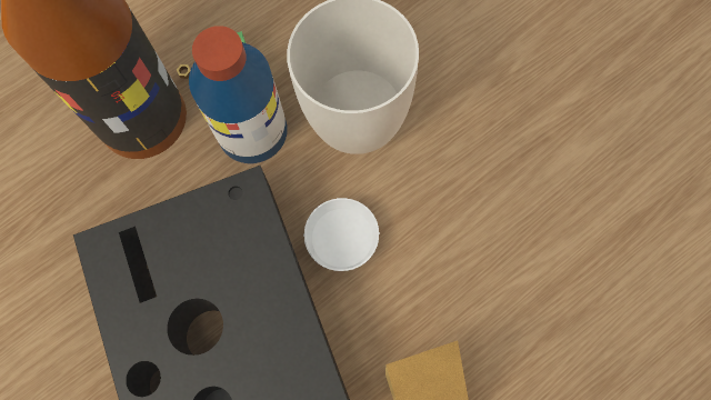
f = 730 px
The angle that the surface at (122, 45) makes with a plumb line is 0°.
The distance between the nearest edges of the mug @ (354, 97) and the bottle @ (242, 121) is 0.012 m.
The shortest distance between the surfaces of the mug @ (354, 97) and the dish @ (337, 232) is 0.035 m.
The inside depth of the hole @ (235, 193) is 0.003 m.
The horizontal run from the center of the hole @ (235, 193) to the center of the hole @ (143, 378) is 0.130 m.
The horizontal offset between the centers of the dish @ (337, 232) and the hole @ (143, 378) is 0.156 m.
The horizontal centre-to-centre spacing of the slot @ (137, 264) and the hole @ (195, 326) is 0.057 m.
